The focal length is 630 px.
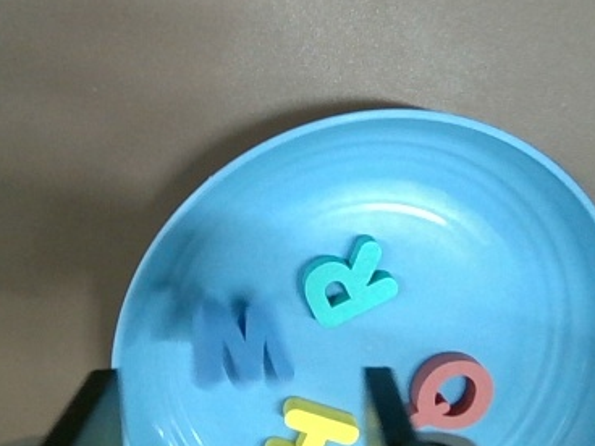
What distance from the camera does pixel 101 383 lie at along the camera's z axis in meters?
0.148

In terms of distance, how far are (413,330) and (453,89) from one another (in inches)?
3.82

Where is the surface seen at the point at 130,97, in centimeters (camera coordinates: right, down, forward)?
(-6.0, -4.5, 22.0)

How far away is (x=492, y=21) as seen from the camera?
23.1 centimetres

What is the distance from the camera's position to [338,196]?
23.6 cm

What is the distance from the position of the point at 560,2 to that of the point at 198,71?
140 mm

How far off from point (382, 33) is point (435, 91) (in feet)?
0.100

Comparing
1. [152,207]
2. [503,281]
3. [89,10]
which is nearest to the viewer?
[89,10]

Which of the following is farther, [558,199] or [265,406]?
[265,406]

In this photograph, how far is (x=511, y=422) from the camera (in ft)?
0.895

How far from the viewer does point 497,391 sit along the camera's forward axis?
0.270 meters

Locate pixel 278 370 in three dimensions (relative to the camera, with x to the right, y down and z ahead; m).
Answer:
(-0.007, 0.057, 0.249)

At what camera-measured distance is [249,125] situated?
9.01 inches

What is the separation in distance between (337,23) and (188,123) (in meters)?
0.065

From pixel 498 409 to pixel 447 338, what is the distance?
41 mm

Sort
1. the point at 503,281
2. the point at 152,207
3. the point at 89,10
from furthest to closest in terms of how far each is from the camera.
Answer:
1. the point at 503,281
2. the point at 152,207
3. the point at 89,10

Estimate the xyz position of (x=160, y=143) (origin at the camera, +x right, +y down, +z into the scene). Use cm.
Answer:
(-5.0, -2.9, 22.6)

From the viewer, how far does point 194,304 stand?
0.238 metres

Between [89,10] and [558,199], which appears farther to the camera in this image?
[558,199]

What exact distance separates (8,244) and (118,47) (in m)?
0.083

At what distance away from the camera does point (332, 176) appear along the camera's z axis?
0.758 feet

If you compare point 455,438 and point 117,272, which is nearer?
point 117,272

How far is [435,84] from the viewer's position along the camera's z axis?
0.770 feet
